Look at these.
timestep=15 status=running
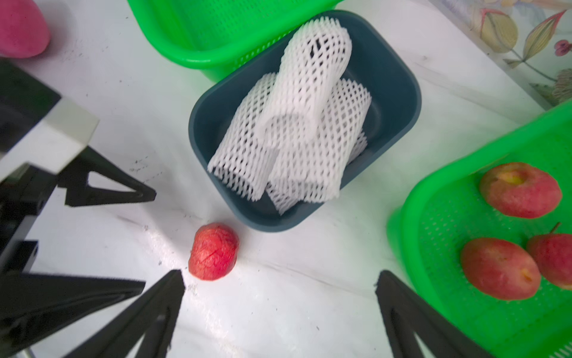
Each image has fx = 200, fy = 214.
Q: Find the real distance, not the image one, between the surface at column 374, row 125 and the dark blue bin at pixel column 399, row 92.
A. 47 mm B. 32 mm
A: A
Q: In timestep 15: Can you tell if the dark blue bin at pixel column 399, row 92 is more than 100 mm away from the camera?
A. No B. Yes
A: B
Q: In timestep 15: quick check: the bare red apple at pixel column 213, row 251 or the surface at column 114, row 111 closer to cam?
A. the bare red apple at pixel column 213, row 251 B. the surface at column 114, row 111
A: A
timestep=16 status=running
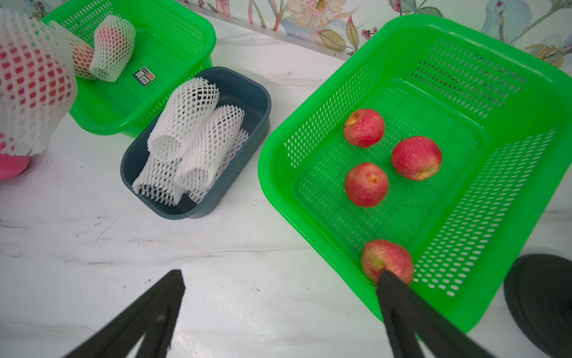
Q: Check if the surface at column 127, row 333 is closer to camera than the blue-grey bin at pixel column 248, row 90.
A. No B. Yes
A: B
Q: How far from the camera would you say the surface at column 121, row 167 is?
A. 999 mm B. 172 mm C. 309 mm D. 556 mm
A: C
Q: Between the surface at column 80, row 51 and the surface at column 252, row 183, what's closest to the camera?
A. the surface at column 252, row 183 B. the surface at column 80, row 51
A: A
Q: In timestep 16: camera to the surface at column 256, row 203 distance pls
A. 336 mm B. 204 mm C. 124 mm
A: A
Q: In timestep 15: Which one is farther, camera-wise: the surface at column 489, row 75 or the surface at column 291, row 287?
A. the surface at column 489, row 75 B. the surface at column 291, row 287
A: A
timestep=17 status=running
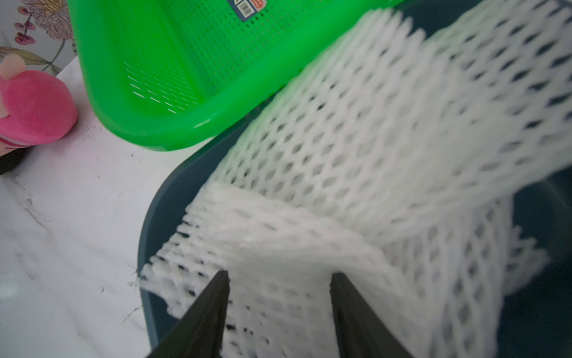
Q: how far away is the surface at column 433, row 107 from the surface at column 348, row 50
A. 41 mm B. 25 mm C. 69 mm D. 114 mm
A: A
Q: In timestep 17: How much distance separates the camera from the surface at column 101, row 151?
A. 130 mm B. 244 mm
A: B
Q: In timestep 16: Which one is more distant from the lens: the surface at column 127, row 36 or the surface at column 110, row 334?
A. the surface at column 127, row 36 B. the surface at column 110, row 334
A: A
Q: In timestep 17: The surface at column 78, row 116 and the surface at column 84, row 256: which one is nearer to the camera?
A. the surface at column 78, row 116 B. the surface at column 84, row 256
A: B
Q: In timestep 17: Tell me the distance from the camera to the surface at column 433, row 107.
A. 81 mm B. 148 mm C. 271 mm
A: A
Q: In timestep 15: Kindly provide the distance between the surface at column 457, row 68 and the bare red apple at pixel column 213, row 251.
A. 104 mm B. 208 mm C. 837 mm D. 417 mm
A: D
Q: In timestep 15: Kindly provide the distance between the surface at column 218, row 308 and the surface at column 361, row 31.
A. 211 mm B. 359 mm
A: B
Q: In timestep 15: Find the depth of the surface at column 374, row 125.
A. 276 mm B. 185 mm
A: A
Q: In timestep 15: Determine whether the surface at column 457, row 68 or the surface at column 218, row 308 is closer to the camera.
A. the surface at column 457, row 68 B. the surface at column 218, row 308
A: B
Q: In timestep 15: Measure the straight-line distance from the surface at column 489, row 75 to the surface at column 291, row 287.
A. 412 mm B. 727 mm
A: A
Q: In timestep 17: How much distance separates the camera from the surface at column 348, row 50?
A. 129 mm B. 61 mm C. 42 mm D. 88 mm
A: D
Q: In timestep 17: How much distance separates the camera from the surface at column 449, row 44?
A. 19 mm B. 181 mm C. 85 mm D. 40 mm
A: C
